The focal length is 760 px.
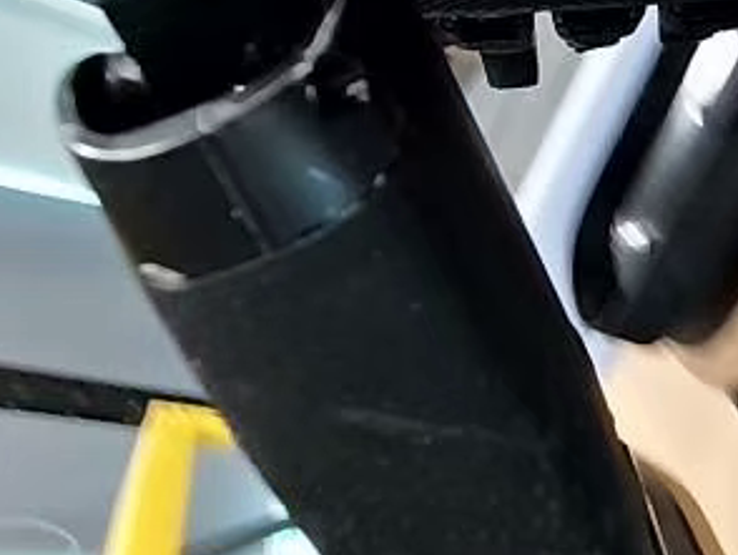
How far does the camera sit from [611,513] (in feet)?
0.254

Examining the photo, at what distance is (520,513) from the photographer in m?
0.073

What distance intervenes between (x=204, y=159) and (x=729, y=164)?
24.0cm

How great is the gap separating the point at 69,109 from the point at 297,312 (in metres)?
0.023

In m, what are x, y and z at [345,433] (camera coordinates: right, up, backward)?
(-0.002, -0.013, -0.069)

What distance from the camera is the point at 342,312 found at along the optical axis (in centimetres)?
6.3

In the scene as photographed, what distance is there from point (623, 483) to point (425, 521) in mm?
23

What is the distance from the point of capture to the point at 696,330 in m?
0.296

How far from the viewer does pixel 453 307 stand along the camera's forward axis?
6.4 centimetres

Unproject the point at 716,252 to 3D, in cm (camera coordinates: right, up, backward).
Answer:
(13.1, 0.9, -27.1)

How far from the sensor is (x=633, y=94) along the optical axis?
1.093 feet

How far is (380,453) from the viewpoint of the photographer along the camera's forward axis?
0.228 ft

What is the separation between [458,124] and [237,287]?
0.074 ft

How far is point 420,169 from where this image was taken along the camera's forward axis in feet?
0.199

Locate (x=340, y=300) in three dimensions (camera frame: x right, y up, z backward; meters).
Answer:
(-0.002, -0.002, -0.062)

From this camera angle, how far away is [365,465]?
7.0 centimetres
